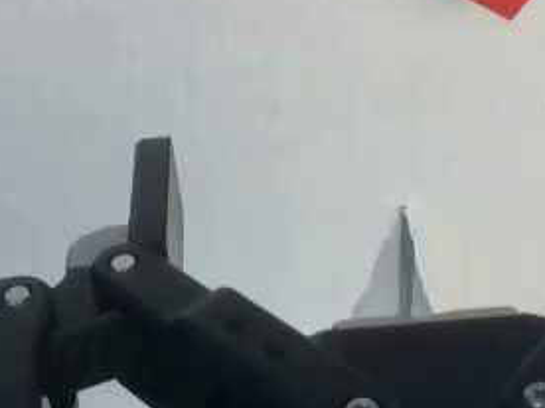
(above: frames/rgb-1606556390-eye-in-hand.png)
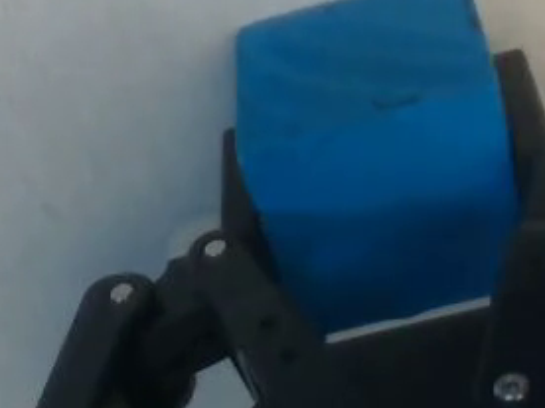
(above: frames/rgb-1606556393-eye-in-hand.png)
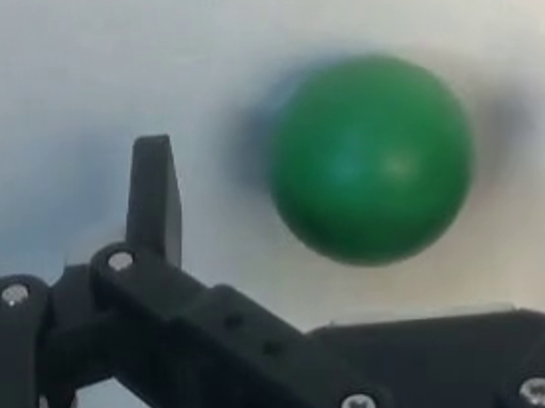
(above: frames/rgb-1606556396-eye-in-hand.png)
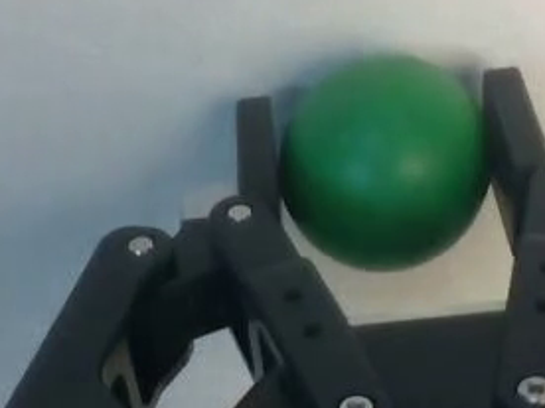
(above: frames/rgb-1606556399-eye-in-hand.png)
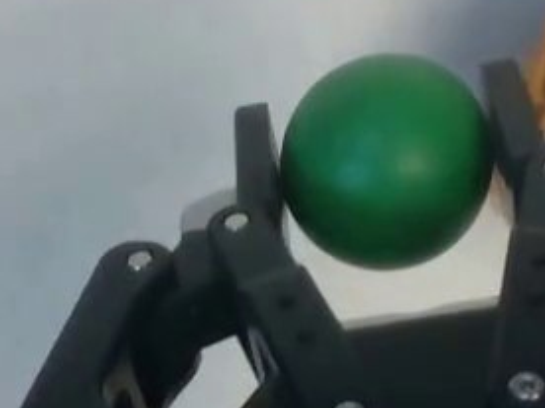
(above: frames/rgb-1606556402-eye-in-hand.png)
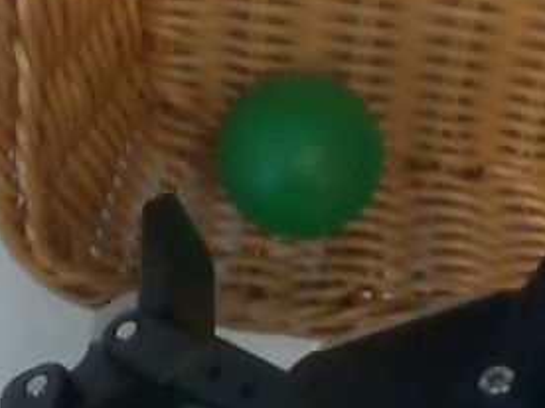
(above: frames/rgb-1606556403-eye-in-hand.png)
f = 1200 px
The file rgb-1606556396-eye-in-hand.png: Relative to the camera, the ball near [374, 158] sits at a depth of 0.23 m.
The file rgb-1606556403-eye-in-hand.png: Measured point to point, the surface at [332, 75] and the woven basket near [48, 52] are 0.08 m apart.
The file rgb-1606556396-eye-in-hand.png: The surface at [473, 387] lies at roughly 0.14 m from the camera.
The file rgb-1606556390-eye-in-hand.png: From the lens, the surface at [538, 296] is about 0.76 m away.
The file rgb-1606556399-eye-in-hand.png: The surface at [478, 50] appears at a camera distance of 0.26 m.
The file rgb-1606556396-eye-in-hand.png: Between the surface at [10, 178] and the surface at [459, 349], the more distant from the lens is the surface at [10, 178].
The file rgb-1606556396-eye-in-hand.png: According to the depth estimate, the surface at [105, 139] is 0.28 m from the camera.
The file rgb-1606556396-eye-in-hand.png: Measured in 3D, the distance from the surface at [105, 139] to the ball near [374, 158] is 0.07 m.
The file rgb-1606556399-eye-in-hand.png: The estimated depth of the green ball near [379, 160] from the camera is 0.23 m.
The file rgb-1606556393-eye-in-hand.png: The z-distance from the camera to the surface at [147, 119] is 0.28 m.
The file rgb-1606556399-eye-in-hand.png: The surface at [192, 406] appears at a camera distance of 0.31 m.
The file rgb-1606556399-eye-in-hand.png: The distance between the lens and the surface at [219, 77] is 0.26 m.
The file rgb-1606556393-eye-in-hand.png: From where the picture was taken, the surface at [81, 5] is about 0.26 m away.
